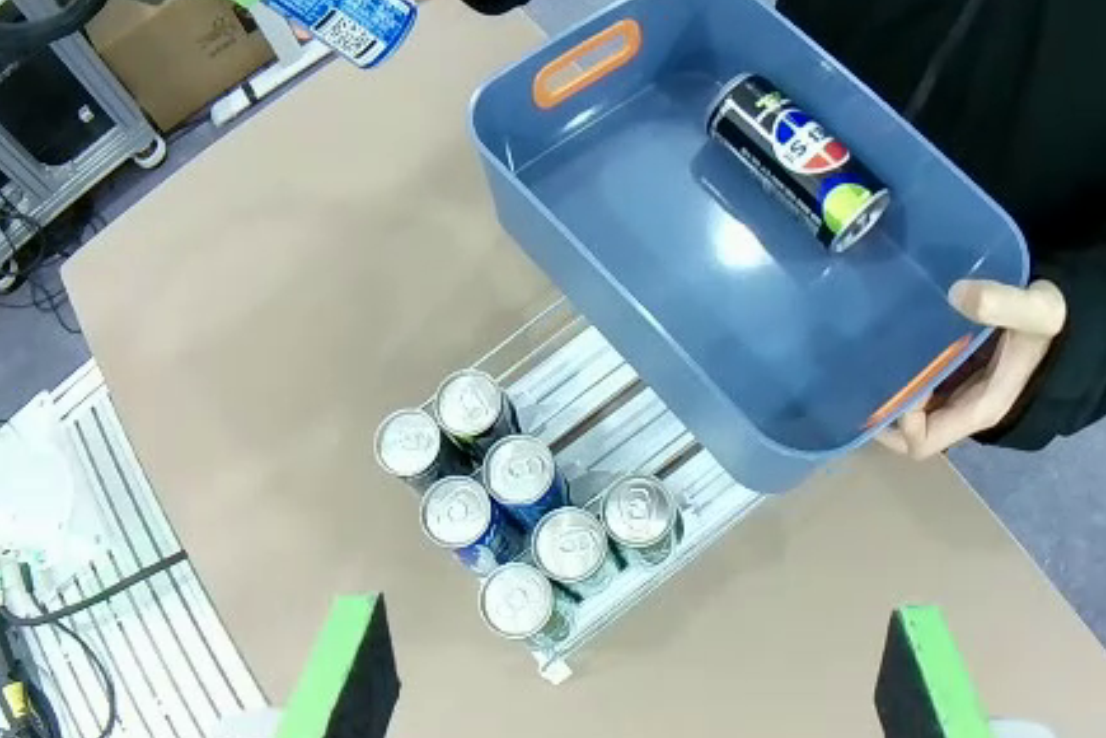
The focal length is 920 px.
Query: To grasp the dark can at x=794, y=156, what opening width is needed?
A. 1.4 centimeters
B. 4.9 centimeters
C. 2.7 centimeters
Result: B.
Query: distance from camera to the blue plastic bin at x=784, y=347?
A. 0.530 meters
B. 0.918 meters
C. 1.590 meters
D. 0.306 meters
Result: A.
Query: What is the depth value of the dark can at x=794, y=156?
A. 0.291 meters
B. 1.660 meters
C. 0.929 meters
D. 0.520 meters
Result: D.
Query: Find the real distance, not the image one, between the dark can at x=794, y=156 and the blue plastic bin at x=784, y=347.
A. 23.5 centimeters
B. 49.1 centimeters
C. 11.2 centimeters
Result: C.
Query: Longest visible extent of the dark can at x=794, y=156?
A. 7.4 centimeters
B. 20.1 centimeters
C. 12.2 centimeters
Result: C.
